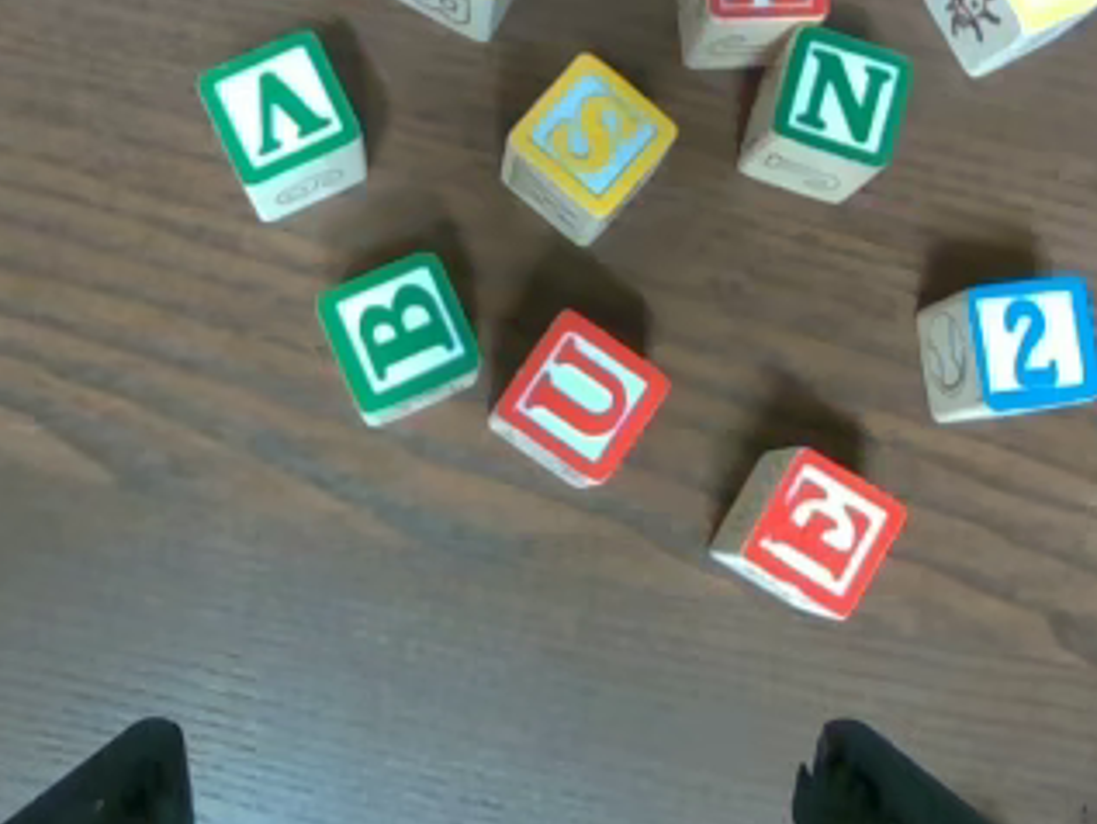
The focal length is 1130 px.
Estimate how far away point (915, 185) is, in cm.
29.7
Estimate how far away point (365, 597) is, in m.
0.277
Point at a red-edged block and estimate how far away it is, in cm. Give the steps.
Location: (590, 389)
Edge pixels: (541, 461), (620, 343)
Size in pixels = √((620 − 541)² + (461 − 343)²) = 142 px
Physical size ≈ 3.2 cm
Distance from the camera = focal length × physical size / size in pixels = 1130 × 3.2 / 142 = 25.5 cm
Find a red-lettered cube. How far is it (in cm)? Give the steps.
Location: (811, 524)
Edge pixels: (772, 594), (844, 471)
Size in pixels = √((844 − 772)² + (594 − 471)²) = 143 px
Physical size ≈ 3.2 cm
Distance from the camera = focal length × physical size / size in pixels = 1130 × 3.2 / 143 = 25.3 cm
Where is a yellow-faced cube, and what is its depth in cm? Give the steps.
Location: (590, 143)
Edge pixels: (534, 104), (633, 191)
Size in pixels = √((633 − 534)² + (191 − 104)²) = 132 px
Physical size ≈ 3.1 cm
Distance from the camera = focal length × physical size / size in pixels = 1130 × 3.1 / 132 = 26.5 cm
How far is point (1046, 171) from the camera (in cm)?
30.0
